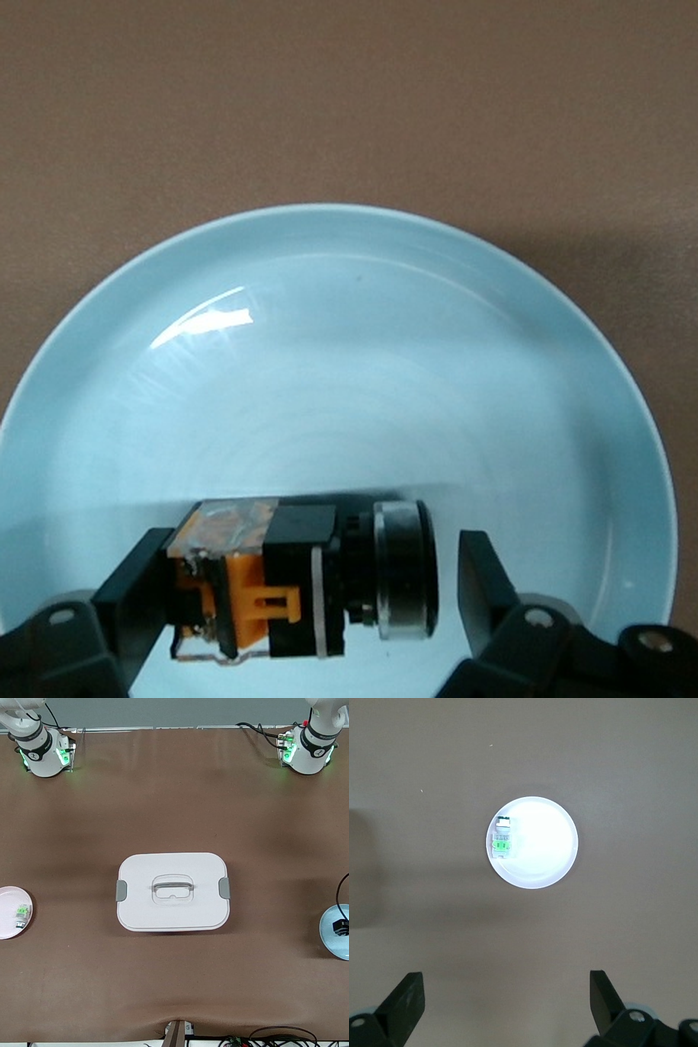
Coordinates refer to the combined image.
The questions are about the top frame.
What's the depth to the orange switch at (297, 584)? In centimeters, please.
Roughly 13.5 centimeters.
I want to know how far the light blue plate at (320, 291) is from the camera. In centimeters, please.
Roughly 15.3 centimeters.
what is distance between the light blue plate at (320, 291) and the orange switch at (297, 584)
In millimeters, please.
It's about 75 millimeters.
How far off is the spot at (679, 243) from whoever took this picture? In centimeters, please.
15.7 centimeters or so.
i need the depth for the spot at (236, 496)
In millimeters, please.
About 163 millimeters.
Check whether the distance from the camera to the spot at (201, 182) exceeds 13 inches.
no
